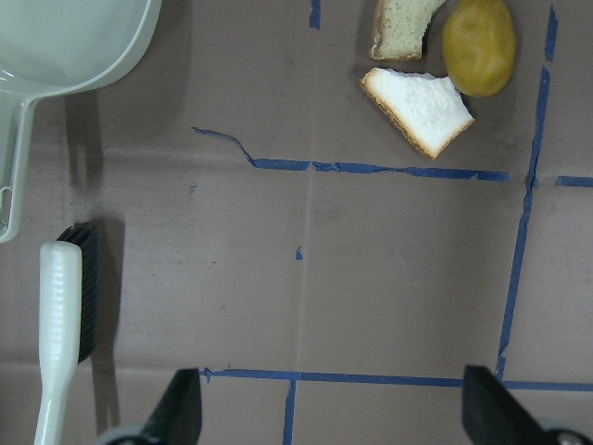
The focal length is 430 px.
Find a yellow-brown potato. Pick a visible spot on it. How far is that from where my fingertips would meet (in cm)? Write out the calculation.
Where the fingertips would meet: at (330, 377), depth ≈ 16.0 cm
Yellow-brown potato: at (477, 44), depth ≈ 38.7 cm
Ahead = object depth - fingertip depth = 38.7 - 16.0 = 22.7 cm
Right of the fingertips ≈ 14.9 cm
Down from the fingertips ≈ -21.7 cm
Total distance = sqrt(ahead^2 + right^2 + down^2) = sqrt(22.7^2 + 14.9^2 + (-21.7)^2) = 34.8 cm
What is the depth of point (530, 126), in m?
0.447
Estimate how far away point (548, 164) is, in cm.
45.4
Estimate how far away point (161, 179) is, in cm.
45.2
